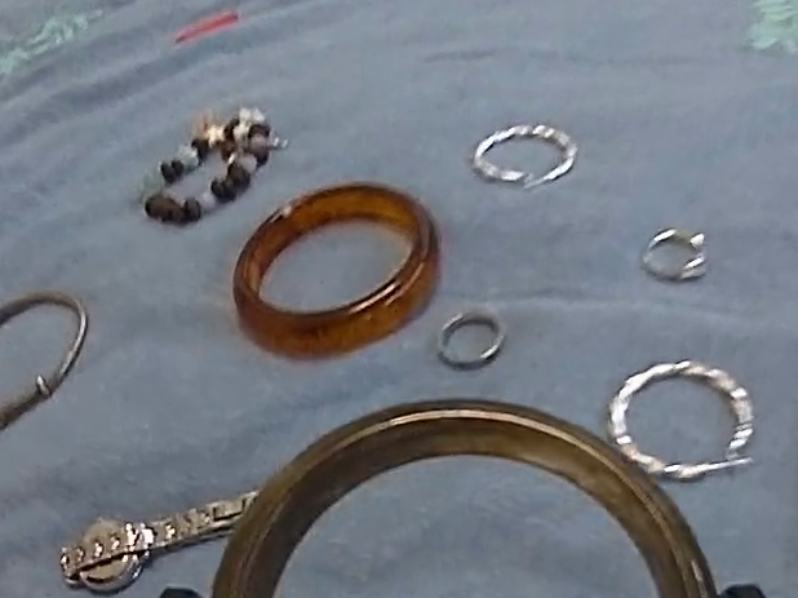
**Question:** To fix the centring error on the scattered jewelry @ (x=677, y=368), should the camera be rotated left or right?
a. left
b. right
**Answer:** b

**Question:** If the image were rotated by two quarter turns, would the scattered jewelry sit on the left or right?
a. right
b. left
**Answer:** b

